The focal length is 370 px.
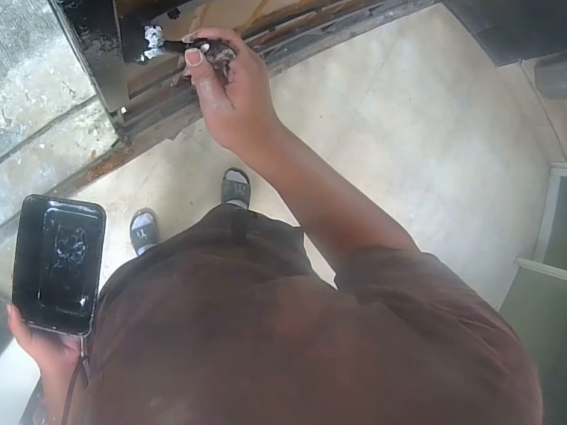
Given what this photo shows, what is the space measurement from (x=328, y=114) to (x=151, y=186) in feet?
2.83

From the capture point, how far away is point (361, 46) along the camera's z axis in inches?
67.30

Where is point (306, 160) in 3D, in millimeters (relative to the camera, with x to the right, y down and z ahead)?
(24, -52, 373)

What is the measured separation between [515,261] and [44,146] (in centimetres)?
289.7

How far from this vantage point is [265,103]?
341 millimetres

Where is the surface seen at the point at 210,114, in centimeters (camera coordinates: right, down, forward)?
(-6.4, -9.0, 32.2)

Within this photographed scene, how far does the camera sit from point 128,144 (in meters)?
1.41

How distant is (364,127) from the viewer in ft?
5.74

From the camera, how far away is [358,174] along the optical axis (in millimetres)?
1753

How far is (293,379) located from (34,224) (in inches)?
15.06

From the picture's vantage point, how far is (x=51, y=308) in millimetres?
420

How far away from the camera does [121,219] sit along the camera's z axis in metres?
1.35

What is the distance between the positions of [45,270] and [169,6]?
0.39 meters

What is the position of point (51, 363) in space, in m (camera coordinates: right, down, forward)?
(-0.295, 0.201, 0.383)

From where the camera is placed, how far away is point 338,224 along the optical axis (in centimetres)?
39.0

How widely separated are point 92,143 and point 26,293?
1080 mm

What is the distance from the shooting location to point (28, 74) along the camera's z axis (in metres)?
1.27
